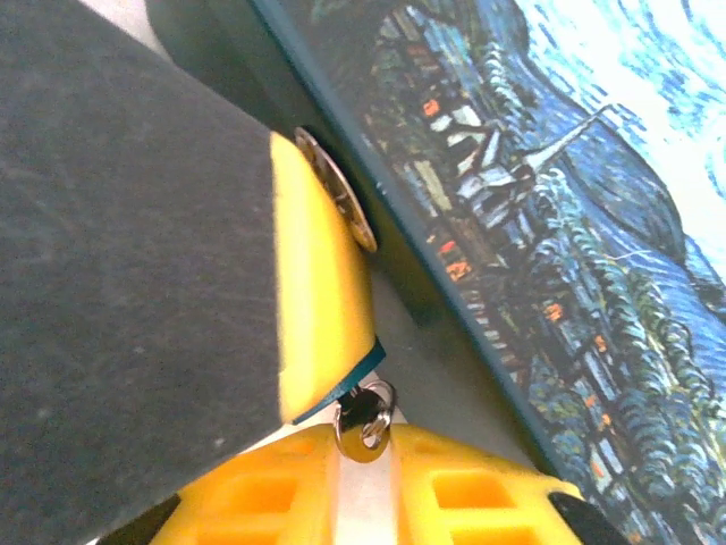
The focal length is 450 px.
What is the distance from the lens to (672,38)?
82 millimetres

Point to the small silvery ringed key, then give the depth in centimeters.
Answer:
(365, 422), 9.0 centimeters

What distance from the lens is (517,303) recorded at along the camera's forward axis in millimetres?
67

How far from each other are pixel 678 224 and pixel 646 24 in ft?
0.122

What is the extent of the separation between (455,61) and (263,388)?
0.180ft

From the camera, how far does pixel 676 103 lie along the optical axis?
81mm

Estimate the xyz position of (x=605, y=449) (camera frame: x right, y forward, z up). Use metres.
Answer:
(0.038, 0.069, -0.027)

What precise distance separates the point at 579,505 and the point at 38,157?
0.075m

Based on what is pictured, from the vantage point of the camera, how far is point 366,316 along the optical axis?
0.075 m

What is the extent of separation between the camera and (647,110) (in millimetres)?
79

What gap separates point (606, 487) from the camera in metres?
0.069

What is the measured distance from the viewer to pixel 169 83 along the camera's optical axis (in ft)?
0.159

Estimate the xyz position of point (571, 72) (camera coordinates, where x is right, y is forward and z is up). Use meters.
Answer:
(0.035, 0.075, 0.035)

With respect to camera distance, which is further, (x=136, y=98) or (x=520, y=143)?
(x=520, y=143)

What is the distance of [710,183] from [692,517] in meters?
0.059

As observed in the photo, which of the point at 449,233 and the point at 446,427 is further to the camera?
the point at 446,427

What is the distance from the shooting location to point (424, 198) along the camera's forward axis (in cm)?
6.4
